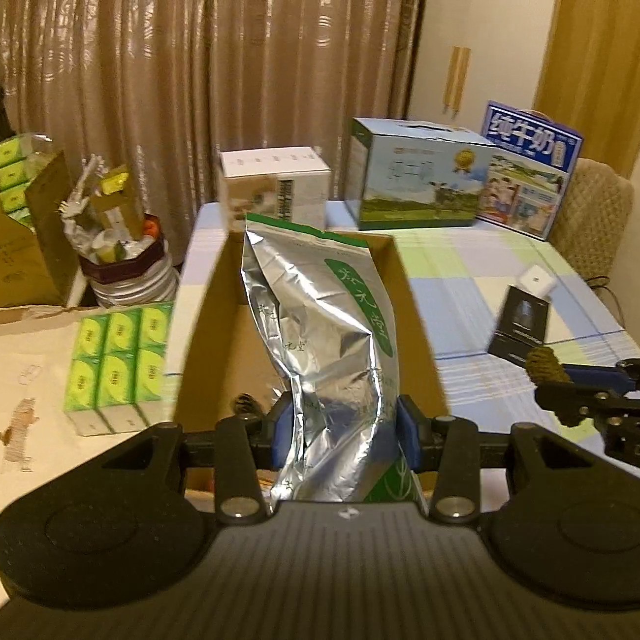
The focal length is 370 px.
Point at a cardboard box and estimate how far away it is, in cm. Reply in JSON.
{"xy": [410, 174], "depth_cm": 65.7}
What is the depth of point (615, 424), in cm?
13.2
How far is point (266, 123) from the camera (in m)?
1.368
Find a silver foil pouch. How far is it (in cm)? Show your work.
Location: (317, 296)
Edges: (274, 363), (395, 347)
Size in pixels = √((395 − 274)² + (363 − 347)²) = 122 px
True size ≈ 4.9 cm
Depth = focal length × true size ÷ size in pixels = 370 × 4.9 ÷ 122 = 14.9 cm
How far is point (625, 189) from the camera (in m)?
0.870
